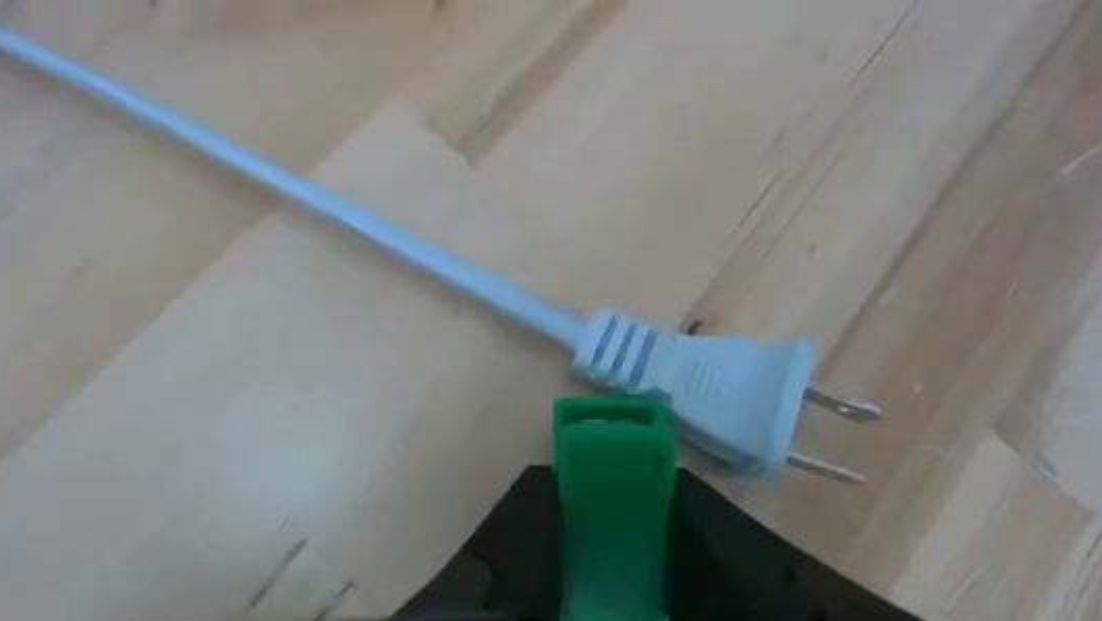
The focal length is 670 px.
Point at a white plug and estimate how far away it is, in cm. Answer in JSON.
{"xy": [731, 383], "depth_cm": 11.1}
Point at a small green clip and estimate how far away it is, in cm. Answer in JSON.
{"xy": [615, 468], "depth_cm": 9.6}
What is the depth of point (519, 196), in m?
0.126
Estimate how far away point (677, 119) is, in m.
0.134
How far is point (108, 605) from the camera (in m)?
0.104
